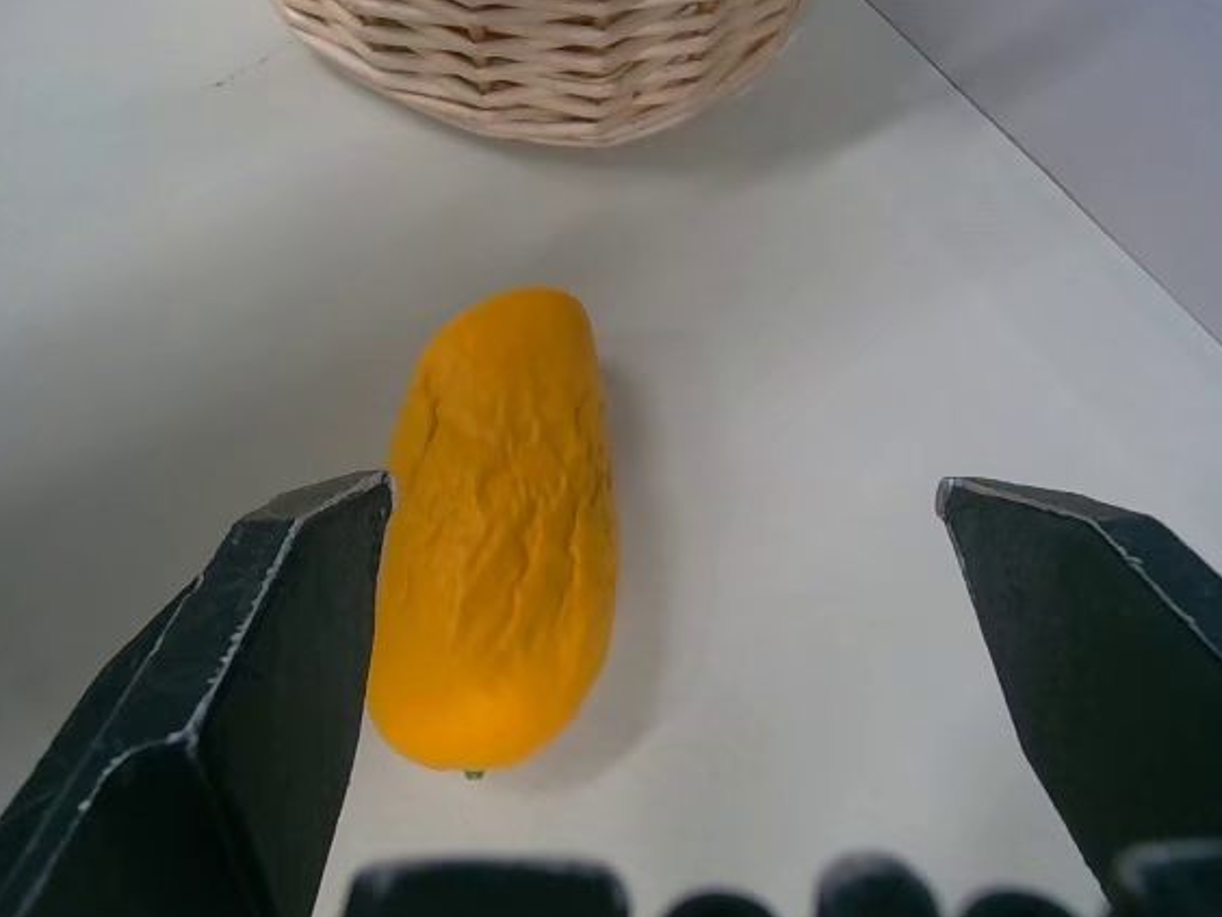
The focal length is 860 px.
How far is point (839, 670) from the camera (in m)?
0.223
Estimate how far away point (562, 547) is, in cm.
17.7
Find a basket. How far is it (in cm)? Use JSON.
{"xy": [551, 16], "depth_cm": 21.8}
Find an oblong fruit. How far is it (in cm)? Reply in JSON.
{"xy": [501, 560], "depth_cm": 17.2}
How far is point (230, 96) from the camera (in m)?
0.264
